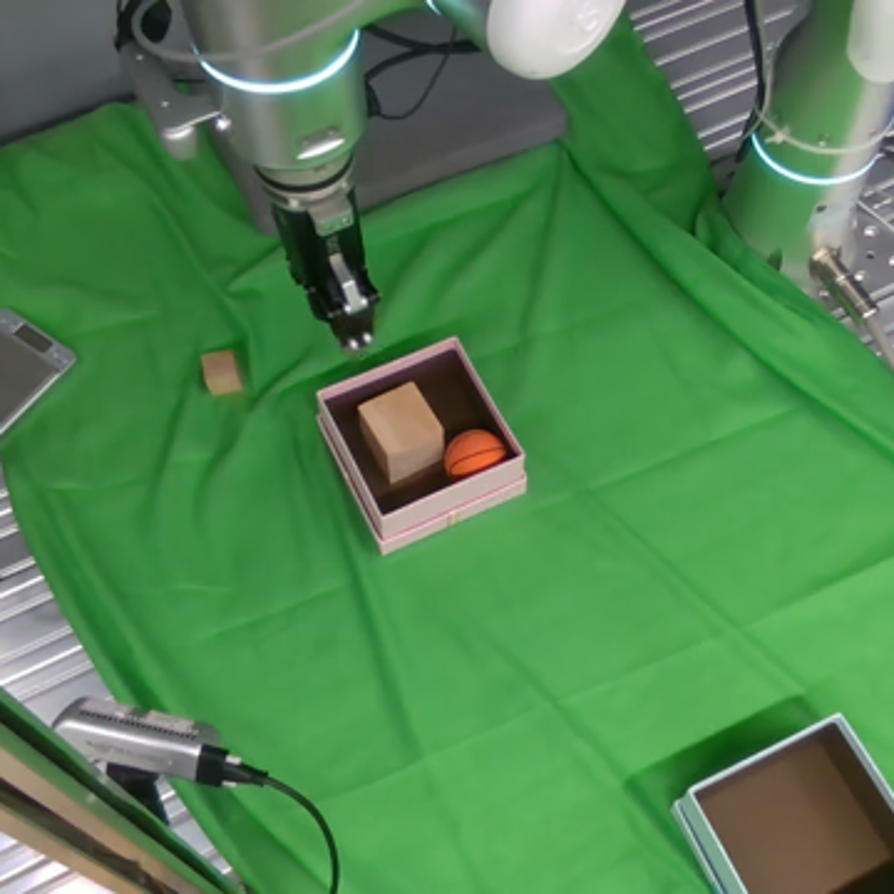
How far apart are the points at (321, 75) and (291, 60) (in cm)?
2.8
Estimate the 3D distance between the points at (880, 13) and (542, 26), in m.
0.393
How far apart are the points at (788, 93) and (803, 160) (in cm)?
7.1
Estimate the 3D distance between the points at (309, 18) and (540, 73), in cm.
13.4
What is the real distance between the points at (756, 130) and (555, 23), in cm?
51.0
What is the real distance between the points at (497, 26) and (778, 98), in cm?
48.0
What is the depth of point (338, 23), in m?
0.670
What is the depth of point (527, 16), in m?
0.614
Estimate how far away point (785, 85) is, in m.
1.014
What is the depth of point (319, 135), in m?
0.724
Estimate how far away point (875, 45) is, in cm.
92.5
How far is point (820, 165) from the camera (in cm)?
106.2
